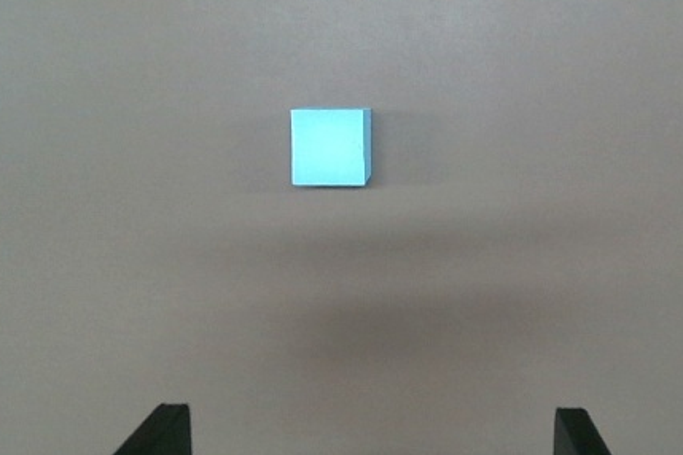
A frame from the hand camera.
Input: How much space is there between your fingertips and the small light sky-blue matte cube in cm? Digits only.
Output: 34.4
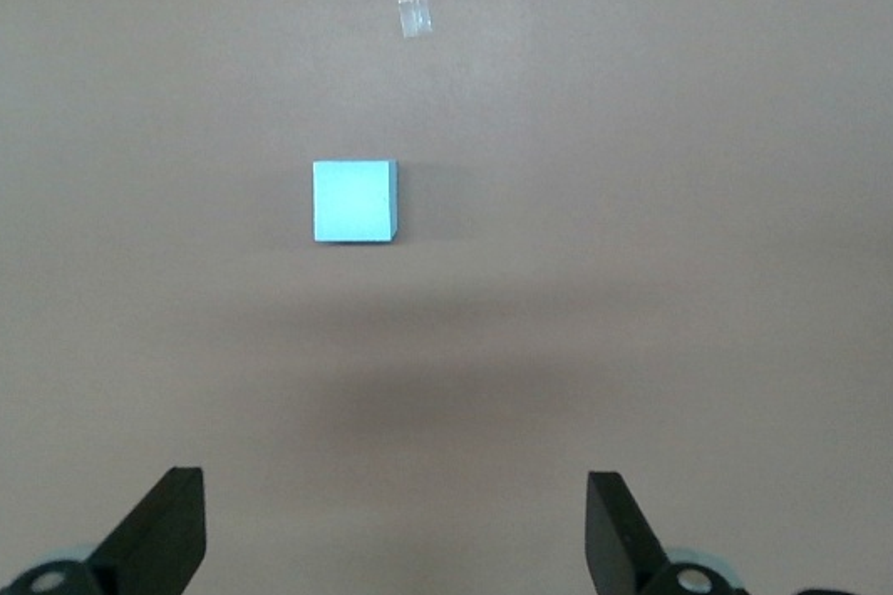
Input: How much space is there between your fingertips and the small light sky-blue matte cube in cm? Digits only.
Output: 34.5
